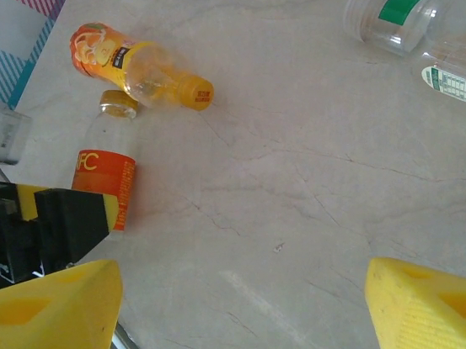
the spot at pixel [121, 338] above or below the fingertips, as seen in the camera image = Below.
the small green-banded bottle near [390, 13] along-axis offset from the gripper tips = 16.7 cm.
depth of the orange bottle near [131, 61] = 31.9 cm.
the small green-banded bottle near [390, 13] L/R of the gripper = Right.
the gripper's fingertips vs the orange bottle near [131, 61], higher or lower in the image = Lower.
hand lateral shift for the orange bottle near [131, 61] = 10.5 cm left.
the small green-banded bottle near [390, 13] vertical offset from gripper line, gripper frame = 5.9 cm up.
